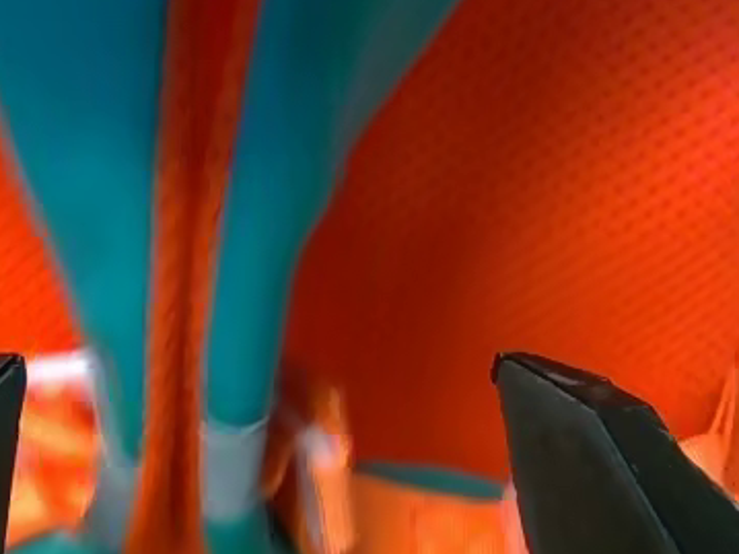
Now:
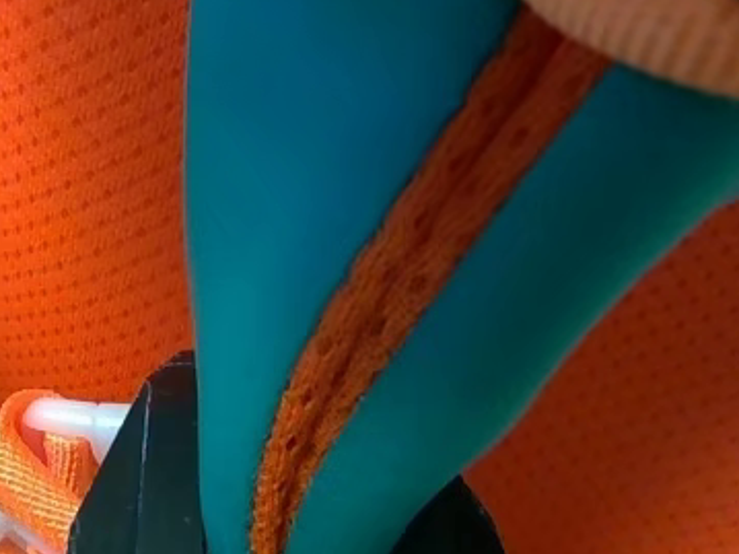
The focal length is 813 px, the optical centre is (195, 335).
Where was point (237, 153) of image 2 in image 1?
moved
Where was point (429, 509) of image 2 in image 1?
on the gripper
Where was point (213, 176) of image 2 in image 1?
moved
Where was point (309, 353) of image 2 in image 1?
moved
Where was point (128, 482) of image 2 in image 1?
on the gripper
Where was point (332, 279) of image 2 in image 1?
moved
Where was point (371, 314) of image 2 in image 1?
moved
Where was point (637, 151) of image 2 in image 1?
on the gripper
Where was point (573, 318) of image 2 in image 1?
on the gripper
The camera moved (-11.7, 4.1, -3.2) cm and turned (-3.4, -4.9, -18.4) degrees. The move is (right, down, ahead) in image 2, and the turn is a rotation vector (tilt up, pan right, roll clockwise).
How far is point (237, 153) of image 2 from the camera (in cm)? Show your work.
Match in image 1: it moved, so can't triangulate
Depth ≈ 6.8 cm
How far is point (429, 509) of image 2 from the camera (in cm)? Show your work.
Match in image 1: it moves with the camera, so can't triangulate
Depth ≈ 8.7 cm
